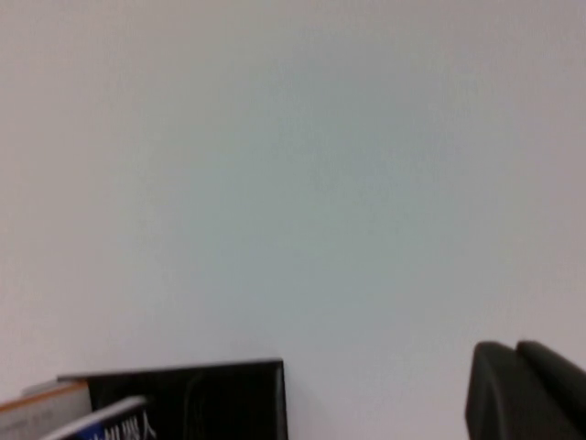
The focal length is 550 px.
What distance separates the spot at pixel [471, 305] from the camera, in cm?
53.7 centimetres.
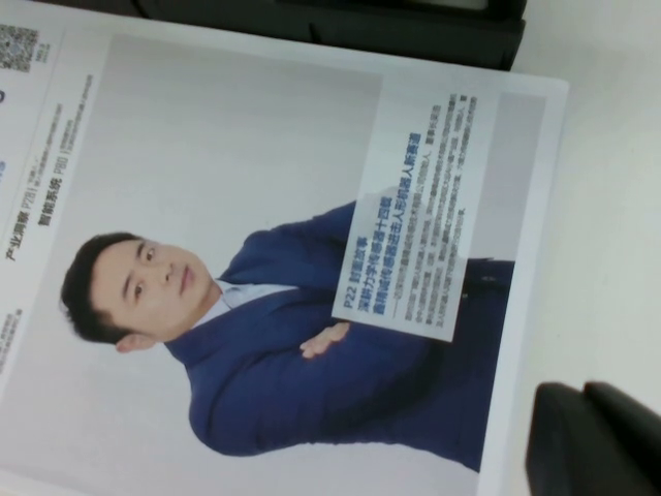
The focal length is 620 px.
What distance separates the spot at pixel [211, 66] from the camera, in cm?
28.4 centimetres.
